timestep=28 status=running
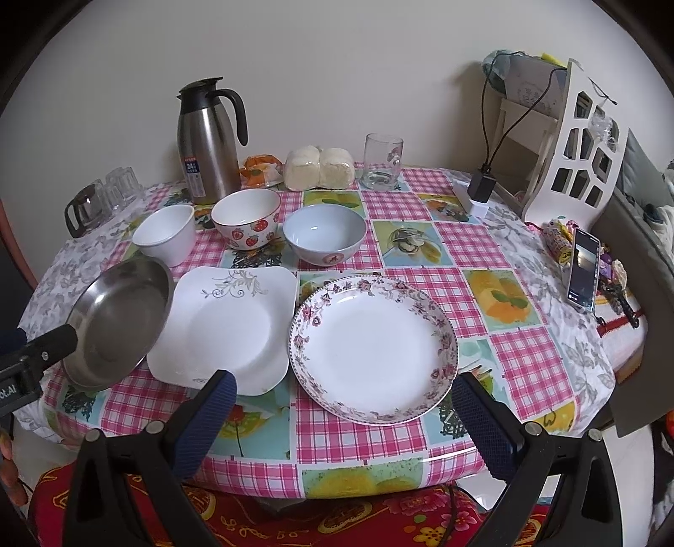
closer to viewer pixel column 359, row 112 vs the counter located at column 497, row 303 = counter located at column 497, row 303
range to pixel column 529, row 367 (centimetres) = 27
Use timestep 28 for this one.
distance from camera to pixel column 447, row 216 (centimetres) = 48
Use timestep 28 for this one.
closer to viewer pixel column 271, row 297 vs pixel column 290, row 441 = pixel column 290, row 441
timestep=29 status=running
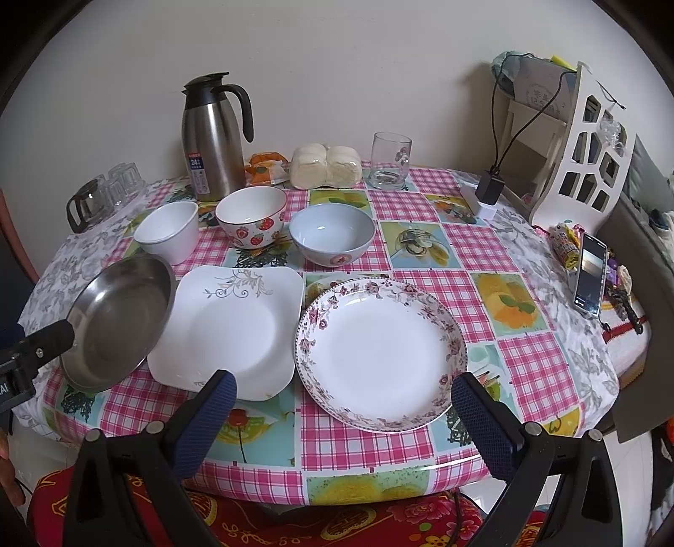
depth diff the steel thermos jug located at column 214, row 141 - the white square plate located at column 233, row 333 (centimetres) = 12
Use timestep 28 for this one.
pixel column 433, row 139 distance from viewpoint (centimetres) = 62
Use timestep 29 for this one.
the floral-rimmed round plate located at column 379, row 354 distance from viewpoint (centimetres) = 27
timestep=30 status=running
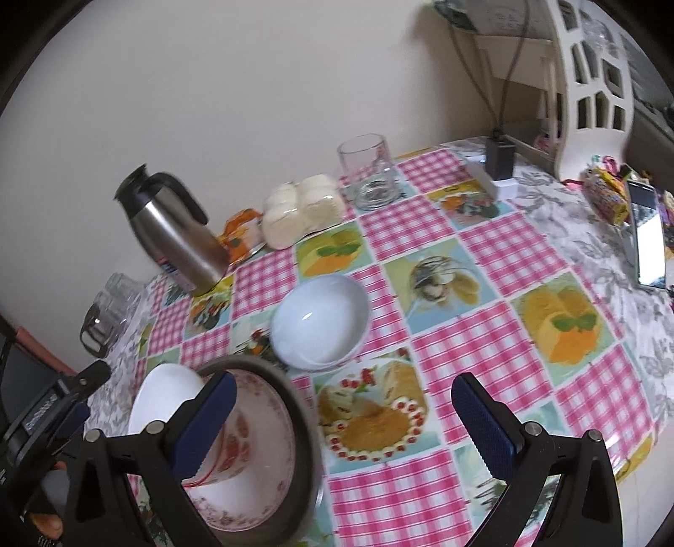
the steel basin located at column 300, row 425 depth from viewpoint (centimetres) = 20
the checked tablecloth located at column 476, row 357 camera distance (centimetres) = 24
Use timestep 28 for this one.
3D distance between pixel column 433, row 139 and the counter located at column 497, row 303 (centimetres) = 55
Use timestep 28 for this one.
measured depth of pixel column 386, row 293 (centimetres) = 32
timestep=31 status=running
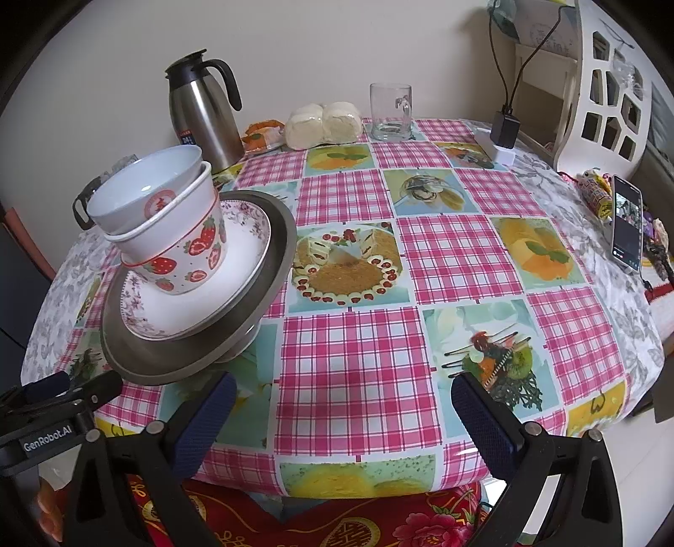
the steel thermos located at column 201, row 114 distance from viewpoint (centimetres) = 35
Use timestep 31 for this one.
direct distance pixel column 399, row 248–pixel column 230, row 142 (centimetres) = 43
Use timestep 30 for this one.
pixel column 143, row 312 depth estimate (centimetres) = 54
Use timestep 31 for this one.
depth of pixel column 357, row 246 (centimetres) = 28
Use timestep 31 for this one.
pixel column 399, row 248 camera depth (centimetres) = 27
